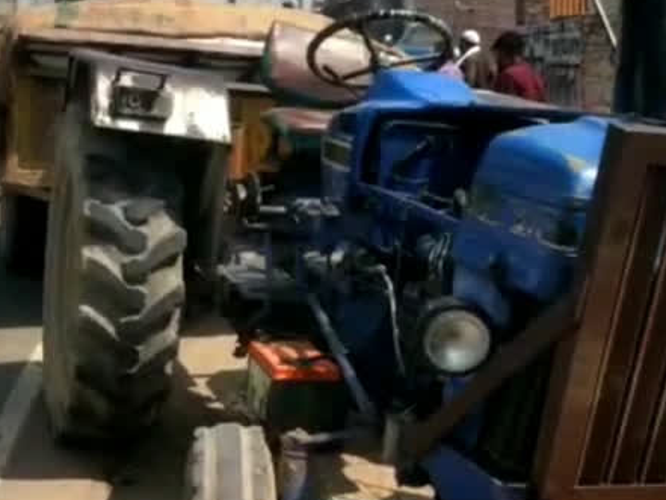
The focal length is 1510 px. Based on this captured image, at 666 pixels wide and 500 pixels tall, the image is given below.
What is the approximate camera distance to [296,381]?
407cm

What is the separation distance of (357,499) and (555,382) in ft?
6.70

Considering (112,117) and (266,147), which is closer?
(112,117)

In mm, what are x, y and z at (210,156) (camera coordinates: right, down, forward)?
(-449, -344, 5518)

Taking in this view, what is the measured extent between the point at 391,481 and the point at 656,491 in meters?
2.28

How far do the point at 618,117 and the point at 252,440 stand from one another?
127cm

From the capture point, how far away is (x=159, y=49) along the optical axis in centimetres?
764

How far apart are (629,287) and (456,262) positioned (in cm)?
81

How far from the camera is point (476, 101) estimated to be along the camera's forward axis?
4650 millimetres

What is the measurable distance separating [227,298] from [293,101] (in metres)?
1.04

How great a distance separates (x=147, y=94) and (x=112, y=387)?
1019 mm

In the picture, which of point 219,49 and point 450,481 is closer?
point 450,481

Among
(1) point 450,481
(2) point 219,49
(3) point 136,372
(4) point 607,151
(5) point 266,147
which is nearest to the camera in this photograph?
(4) point 607,151

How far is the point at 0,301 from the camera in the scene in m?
8.54

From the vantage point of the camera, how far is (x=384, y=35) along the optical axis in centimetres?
1040

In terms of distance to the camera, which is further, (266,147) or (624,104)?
(266,147)

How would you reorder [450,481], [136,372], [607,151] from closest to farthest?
1. [607,151]
2. [450,481]
3. [136,372]

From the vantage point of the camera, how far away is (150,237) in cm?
496

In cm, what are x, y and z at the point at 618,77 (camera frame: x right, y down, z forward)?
(78, -47, 420)

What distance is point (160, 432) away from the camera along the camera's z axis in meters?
5.76

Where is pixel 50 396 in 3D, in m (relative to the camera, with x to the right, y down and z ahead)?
(-1.05, 0.54, 5.55)

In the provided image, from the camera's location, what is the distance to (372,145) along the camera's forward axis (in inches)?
184

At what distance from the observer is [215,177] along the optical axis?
5.63 m
